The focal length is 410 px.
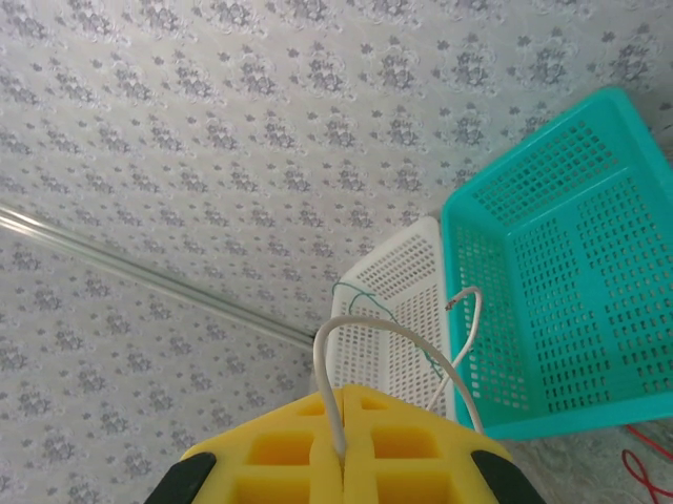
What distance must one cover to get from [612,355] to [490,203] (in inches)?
10.08

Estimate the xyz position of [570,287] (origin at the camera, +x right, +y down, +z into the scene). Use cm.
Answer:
(28.6, 4.3, 50.2)

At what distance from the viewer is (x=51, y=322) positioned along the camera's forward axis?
751mm

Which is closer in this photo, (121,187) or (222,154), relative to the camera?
(222,154)

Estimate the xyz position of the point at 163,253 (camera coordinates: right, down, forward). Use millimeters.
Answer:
(-360, 2, 846)

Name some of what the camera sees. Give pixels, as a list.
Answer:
- whitish cable (379, 323)

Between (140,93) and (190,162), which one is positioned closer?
(140,93)

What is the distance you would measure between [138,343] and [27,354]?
18.0 cm

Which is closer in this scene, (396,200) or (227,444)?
(227,444)

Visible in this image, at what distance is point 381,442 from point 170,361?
34.32 inches

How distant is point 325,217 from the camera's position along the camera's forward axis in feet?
2.33

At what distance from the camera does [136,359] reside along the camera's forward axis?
80.8cm

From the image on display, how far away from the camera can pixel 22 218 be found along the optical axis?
0.79 metres

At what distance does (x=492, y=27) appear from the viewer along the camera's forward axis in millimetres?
442

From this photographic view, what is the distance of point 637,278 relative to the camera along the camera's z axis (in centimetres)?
44.1

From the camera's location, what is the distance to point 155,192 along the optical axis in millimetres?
705

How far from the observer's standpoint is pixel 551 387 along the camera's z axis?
46.9cm

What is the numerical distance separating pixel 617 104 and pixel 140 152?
25.27 inches
